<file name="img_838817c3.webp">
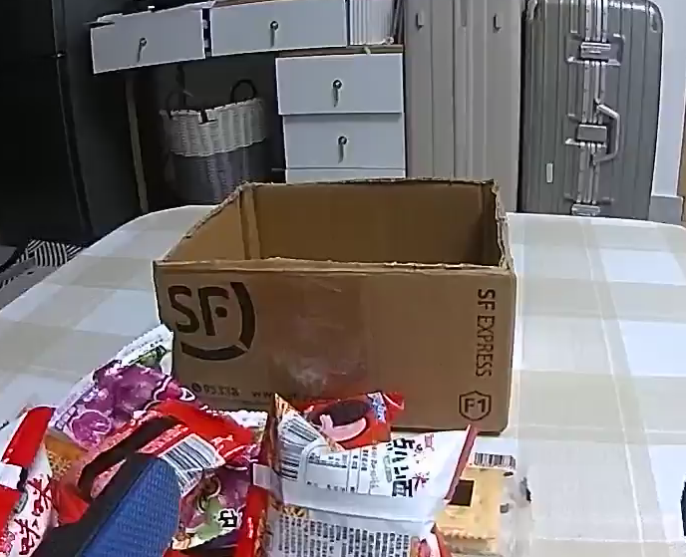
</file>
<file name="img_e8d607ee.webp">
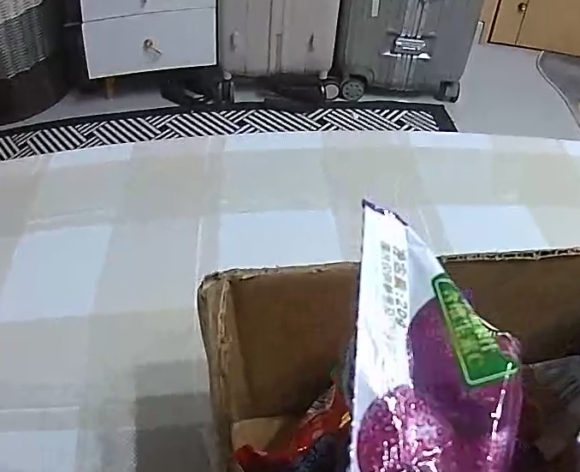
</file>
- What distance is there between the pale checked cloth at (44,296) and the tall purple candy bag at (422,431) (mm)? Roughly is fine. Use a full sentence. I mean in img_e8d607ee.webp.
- The vector from the pale checked cloth at (44,296) to the tall purple candy bag at (422,431) has a length of 299 mm.
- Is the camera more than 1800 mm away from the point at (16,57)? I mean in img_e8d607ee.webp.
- No.
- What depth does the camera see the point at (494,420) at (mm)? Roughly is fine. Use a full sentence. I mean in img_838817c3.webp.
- The point at (494,420) has a depth from the camera of 346 mm.
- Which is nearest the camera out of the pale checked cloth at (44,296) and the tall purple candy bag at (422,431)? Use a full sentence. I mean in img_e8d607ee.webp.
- Between the pale checked cloth at (44,296) and the tall purple candy bag at (422,431), the one more in the foreground is the tall purple candy bag.
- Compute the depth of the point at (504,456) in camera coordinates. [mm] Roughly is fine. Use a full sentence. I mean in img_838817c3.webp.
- The camera's distance to the point at (504,456) comes out to 317 mm.
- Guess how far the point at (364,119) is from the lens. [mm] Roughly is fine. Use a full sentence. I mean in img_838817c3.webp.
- From the lens, the point at (364,119) is about 1850 mm away.
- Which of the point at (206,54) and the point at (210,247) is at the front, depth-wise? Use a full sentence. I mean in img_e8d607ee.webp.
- Looking at the point at (206,54) and the point at (210,247), the camera sits closer to the point at (210,247).
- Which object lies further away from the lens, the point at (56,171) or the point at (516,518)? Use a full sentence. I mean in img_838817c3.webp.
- Out of the point at (56,171) and the point at (516,518), the one further from the camera is the point at (56,171).
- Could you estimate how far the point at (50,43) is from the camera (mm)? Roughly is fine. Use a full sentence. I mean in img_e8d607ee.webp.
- The depth of the point at (50,43) is 1480 mm.
